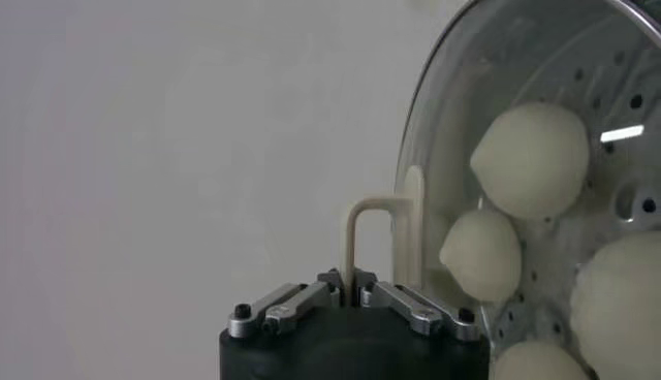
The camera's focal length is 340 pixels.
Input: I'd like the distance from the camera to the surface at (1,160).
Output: Approximately 20.2 inches
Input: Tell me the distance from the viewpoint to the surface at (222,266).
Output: Approximately 20.2 inches
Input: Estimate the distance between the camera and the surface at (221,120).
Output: Approximately 20.3 inches
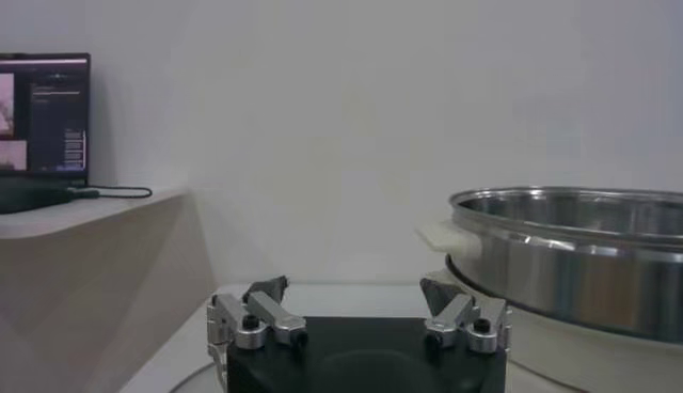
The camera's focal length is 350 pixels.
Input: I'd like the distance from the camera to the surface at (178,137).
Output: Approximately 28.2 inches
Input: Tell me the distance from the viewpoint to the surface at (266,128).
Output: Approximately 27.6 inches
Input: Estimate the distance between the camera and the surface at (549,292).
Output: Approximately 11.3 inches
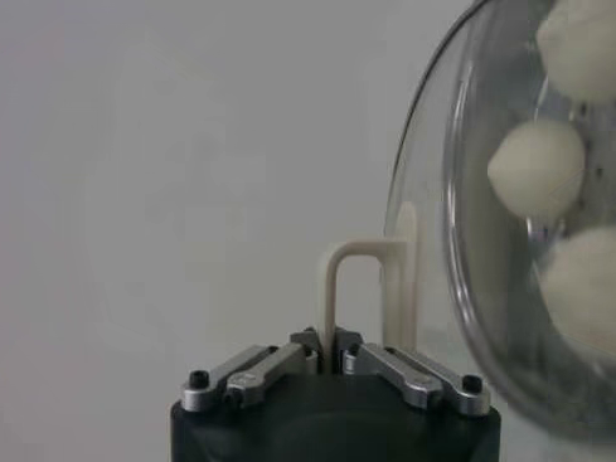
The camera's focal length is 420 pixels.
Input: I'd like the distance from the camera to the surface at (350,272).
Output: Approximately 21.1 inches
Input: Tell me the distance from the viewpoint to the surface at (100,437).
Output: Approximately 21.2 inches
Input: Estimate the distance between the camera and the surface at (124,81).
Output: Approximately 21.7 inches
